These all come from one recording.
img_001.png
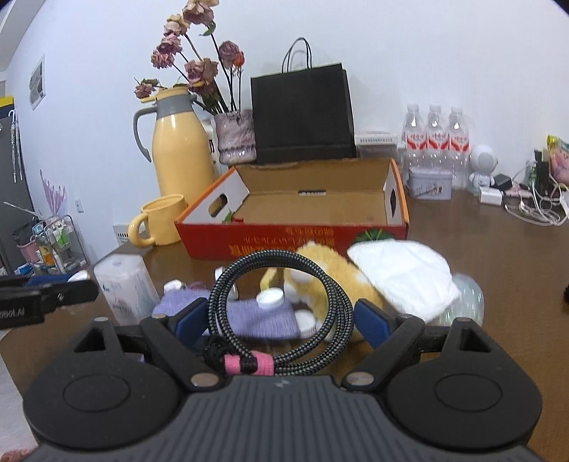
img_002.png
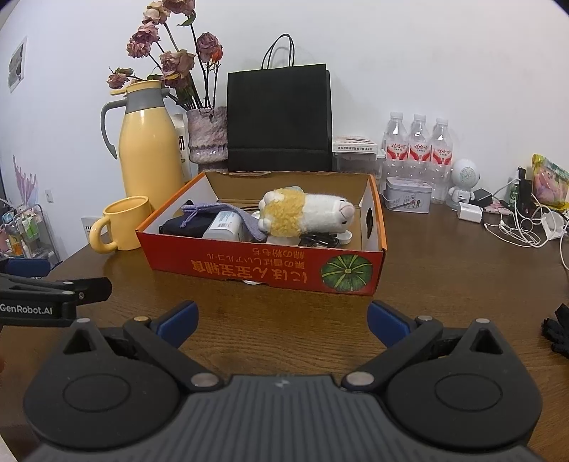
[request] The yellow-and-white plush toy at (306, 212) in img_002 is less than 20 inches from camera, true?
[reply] yep
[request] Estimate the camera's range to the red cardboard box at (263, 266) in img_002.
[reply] 12.3 inches
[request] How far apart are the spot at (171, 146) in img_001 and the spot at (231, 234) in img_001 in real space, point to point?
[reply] 11.6 inches
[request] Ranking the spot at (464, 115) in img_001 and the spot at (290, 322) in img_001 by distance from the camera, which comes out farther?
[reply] the spot at (464, 115) in img_001
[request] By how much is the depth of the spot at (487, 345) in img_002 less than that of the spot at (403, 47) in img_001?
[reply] 17.3 inches
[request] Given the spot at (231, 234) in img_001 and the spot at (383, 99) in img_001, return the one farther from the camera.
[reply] the spot at (383, 99) in img_001
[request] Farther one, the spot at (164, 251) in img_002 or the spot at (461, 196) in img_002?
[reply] the spot at (461, 196) in img_002
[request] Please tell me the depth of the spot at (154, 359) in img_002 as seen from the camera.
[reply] 2.4 inches
